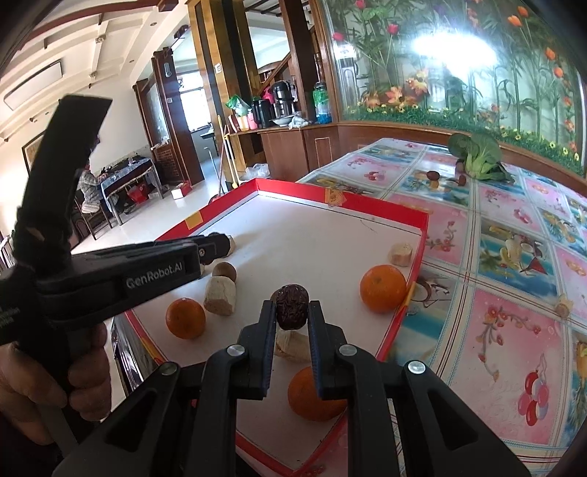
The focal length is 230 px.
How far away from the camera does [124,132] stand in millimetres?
3119

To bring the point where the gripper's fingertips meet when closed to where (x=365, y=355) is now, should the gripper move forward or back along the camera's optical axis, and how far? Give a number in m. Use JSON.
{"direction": "back", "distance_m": 0.055}

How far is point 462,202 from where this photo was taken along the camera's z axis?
273 mm

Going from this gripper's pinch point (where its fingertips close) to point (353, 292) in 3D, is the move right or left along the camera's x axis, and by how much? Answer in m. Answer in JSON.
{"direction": "right", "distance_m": 0.051}

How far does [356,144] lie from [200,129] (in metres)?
3.383

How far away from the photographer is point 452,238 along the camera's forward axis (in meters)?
0.216

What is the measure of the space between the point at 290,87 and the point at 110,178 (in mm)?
2855

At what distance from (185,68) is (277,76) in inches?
127.76

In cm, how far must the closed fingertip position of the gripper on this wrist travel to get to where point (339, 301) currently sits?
6.0

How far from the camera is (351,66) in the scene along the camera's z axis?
42.02 inches

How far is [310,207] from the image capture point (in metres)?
0.301

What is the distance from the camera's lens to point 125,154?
10.789 ft

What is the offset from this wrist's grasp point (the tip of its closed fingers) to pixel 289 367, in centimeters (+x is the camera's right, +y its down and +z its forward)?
(-0.2, 4.2, 0.6)

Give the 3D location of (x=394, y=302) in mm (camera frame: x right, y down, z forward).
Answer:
(72, 38, 143)

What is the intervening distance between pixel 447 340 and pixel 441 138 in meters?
1.258

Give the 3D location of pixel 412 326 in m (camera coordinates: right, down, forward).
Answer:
(0.093, 0.059, 0.147)

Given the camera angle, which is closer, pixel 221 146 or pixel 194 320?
pixel 194 320

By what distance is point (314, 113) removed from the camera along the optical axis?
1373 mm

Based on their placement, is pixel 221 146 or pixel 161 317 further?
pixel 221 146

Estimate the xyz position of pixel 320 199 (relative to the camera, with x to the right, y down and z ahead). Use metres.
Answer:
(0.039, -0.065, 0.293)

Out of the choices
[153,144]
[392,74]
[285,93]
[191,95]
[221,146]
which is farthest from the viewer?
[153,144]

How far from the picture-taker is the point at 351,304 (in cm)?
17.1

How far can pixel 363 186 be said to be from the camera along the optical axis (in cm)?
35.8

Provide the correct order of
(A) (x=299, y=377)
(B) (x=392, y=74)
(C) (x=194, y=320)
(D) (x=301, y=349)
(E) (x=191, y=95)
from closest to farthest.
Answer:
(A) (x=299, y=377), (D) (x=301, y=349), (C) (x=194, y=320), (B) (x=392, y=74), (E) (x=191, y=95)

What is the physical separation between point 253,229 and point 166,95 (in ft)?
12.035

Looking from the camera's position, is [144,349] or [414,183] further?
[414,183]

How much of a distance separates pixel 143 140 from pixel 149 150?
274mm
